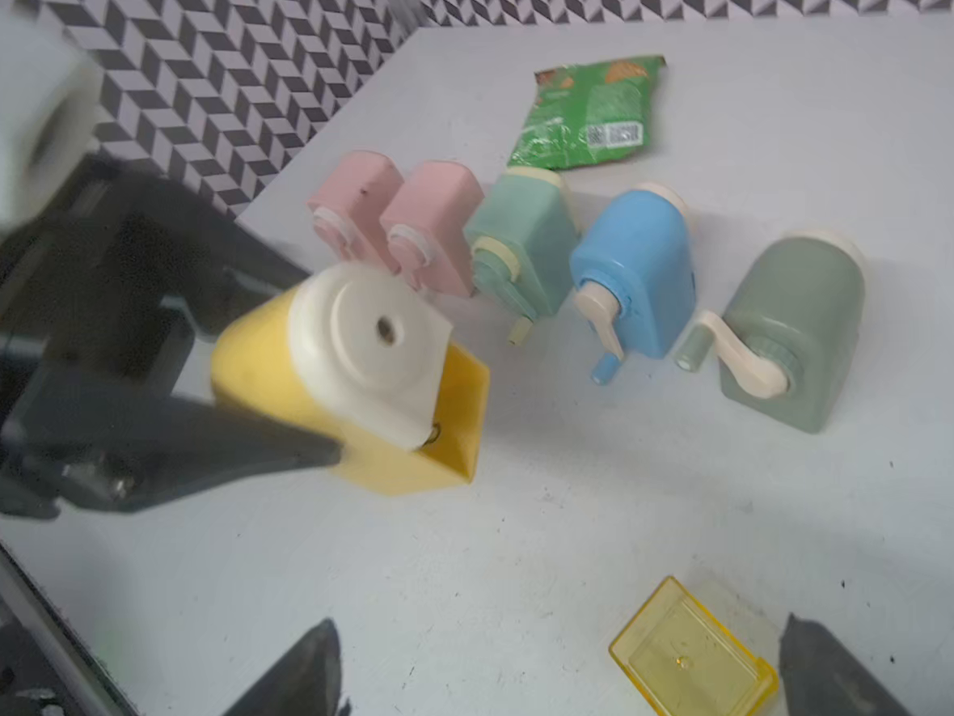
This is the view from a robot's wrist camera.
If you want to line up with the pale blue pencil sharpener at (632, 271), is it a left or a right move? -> right
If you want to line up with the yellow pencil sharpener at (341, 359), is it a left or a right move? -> left
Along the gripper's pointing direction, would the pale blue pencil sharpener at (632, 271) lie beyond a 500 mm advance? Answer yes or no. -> no
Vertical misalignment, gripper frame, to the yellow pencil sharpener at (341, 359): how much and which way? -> 8 mm up
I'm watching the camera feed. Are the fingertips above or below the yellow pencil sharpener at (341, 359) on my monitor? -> below
